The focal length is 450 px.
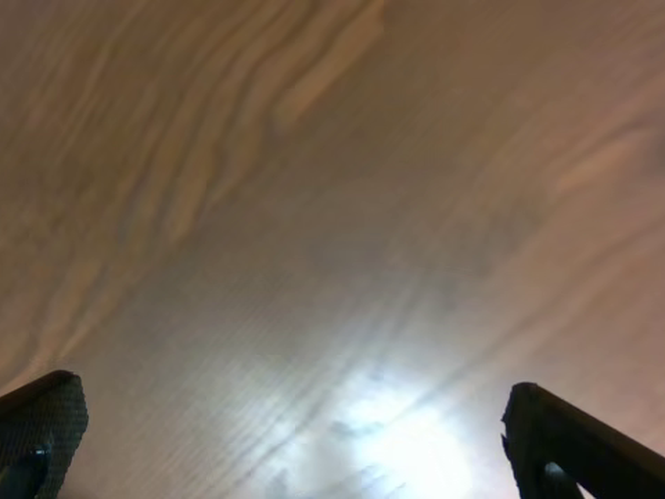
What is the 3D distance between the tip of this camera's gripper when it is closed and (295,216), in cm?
22.3

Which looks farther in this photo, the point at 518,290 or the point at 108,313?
the point at 518,290

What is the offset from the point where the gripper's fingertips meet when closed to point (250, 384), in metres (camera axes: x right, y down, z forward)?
(-0.052, 0.065, 0.232)

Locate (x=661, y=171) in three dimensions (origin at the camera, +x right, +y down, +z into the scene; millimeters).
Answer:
(235, -56, 343)

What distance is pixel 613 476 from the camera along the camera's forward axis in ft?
0.23

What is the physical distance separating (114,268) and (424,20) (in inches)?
10.48

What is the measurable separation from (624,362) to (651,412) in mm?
52

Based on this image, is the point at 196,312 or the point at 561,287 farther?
the point at 561,287

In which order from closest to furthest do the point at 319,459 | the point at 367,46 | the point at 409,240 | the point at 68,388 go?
the point at 68,388, the point at 367,46, the point at 409,240, the point at 319,459

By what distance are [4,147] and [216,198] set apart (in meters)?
0.14

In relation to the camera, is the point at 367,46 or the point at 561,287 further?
the point at 561,287

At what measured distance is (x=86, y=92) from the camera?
0.28 metres

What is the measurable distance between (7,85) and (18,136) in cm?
3.2

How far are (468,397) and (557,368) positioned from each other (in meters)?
0.07

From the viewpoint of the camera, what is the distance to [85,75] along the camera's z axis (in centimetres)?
27.4

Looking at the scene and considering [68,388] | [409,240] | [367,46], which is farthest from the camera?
[409,240]

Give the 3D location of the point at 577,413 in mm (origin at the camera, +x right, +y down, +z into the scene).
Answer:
(42, 28, 80)

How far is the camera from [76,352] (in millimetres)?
303

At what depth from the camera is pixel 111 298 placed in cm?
30.0

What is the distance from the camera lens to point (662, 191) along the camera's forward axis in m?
0.35

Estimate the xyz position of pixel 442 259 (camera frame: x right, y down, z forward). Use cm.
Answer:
(7.8, 0.7, 33.1)

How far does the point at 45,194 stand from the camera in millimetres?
282

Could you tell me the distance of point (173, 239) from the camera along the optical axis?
0.30 m

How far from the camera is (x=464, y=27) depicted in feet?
1.00

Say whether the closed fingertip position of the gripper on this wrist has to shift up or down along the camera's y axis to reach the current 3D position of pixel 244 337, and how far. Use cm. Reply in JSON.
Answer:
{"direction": "down", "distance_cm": 2.9}

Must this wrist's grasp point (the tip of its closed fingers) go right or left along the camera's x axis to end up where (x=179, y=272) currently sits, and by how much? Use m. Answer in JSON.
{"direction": "left", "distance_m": 0.097}

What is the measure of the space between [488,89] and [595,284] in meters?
0.17
